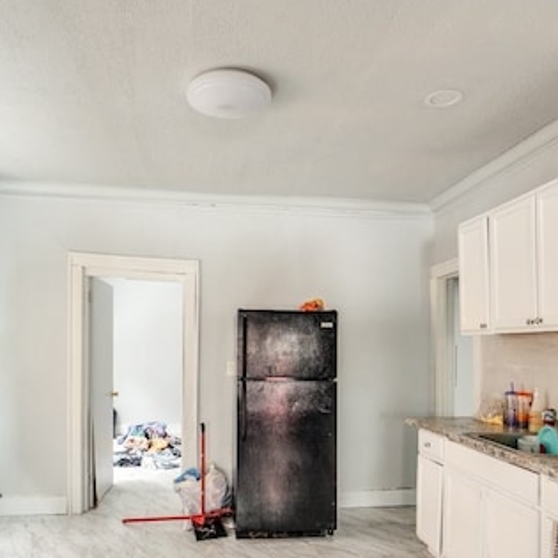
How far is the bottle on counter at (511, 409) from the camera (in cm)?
290.6
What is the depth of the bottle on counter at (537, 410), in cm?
278.5
